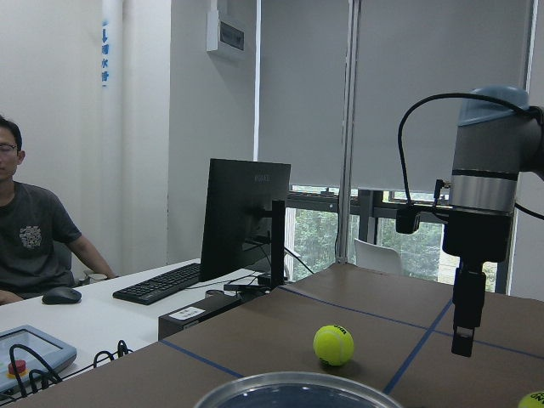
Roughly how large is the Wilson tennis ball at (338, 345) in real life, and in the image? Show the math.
True span ≈ 6.7 cm
Endpoints: (313, 345), (353, 345)
Apparent span = 353 − 313 = 40 px
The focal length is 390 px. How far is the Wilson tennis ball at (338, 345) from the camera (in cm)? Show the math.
Distance = focal length × true span ÷ apparent span = 390 × 6.7 ÷ 40 = 65.3 cm
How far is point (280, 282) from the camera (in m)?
1.212
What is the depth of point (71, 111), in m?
2.451
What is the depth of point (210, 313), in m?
0.967
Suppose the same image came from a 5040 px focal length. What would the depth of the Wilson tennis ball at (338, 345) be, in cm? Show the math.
Distance = focal length × true span ÷ apparent span = 5040 × 6.7 ÷ 40 = 844.2 cm
